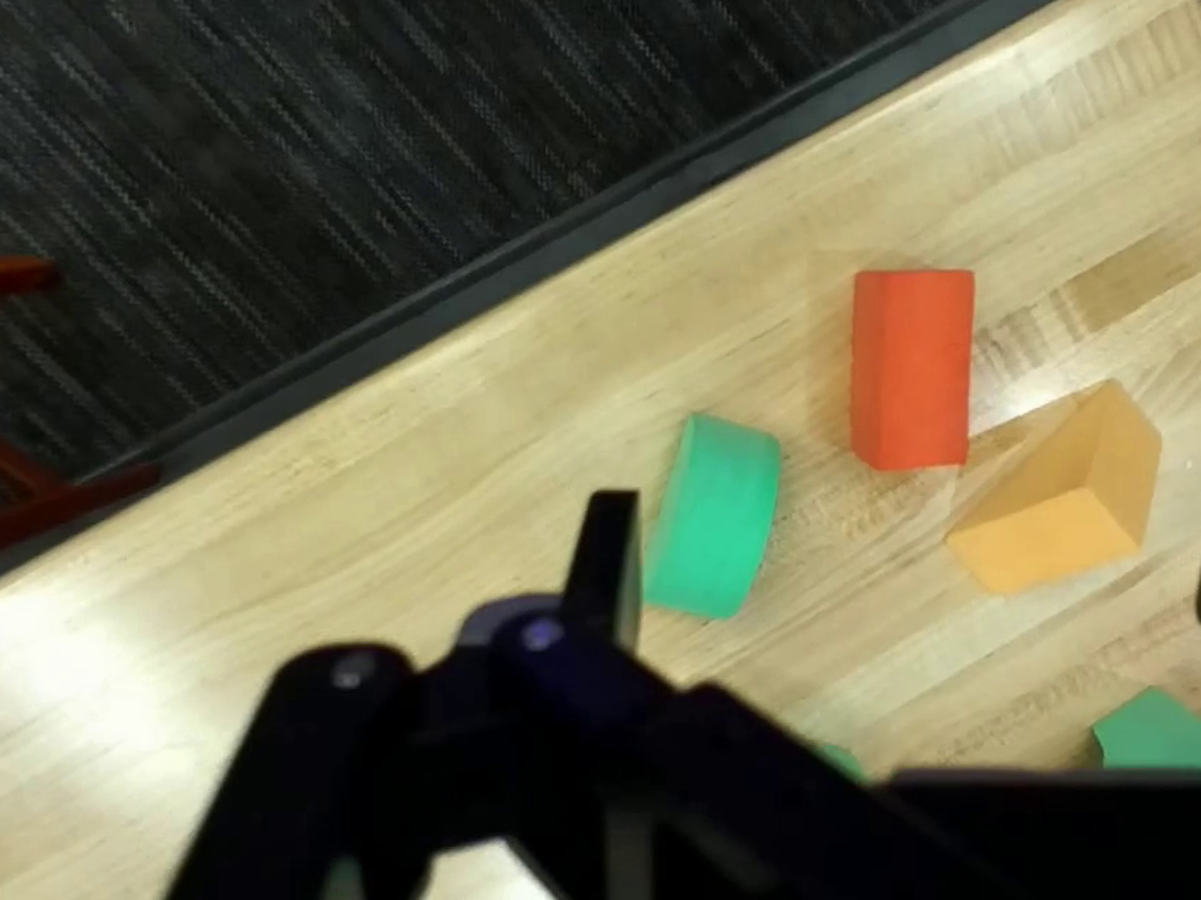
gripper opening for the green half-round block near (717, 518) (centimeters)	4.3
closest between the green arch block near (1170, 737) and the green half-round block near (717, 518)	green half-round block
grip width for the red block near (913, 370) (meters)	0.047
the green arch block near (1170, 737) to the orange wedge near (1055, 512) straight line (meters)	0.121
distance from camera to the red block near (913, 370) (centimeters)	38.6
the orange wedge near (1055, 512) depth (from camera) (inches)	16.0
